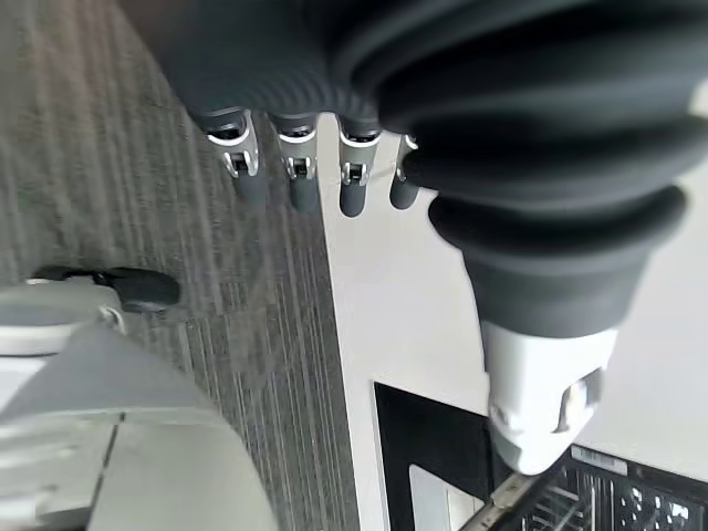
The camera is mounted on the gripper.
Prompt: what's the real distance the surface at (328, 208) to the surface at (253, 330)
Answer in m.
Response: 0.309 m

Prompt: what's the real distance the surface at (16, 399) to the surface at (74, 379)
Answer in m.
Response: 0.019 m

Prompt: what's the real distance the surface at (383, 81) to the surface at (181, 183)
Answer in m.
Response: 0.623 m

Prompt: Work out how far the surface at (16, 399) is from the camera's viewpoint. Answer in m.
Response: 0.118 m

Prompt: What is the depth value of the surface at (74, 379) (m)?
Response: 0.136 m

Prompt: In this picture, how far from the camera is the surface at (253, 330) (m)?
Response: 0.663 m

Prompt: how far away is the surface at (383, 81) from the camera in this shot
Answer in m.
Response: 0.058 m

